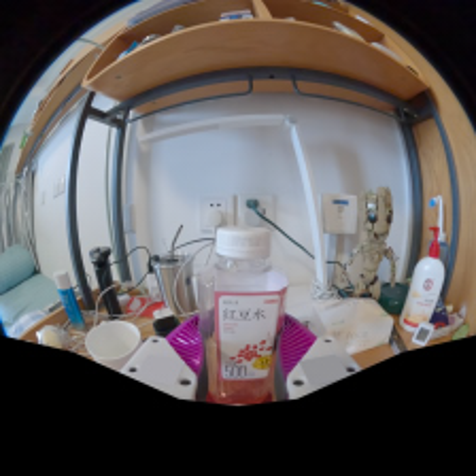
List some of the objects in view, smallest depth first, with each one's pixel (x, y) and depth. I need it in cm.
- white bowl: [111, 343], 16.3 cm
- white plastic bag: [360, 324], 20.6 cm
- robot figurine: [375, 209], 23.8 cm
- stainless steel cup: [164, 266], 30.6 cm
- white desk lamp: [315, 219], 33.3 cm

